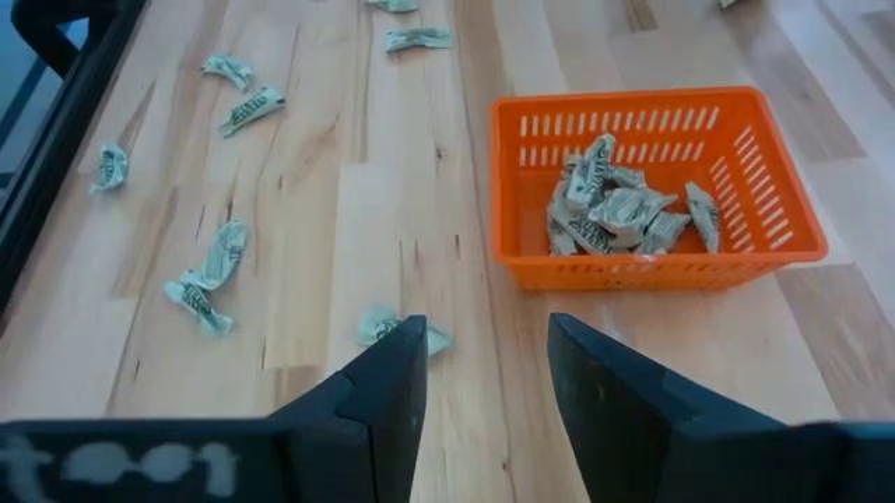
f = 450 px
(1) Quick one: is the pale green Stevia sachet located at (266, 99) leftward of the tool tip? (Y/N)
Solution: Y
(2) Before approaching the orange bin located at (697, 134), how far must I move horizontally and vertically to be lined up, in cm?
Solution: 14.2 to the right, 3.1 up
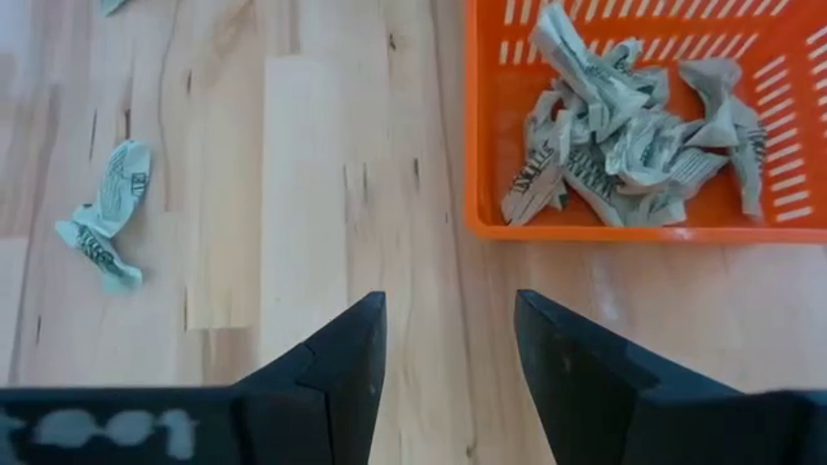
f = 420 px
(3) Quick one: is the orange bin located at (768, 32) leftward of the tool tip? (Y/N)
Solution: N
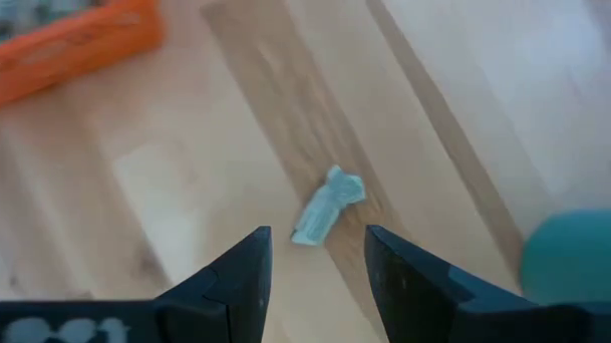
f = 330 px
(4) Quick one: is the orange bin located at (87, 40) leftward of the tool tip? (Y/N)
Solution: Y
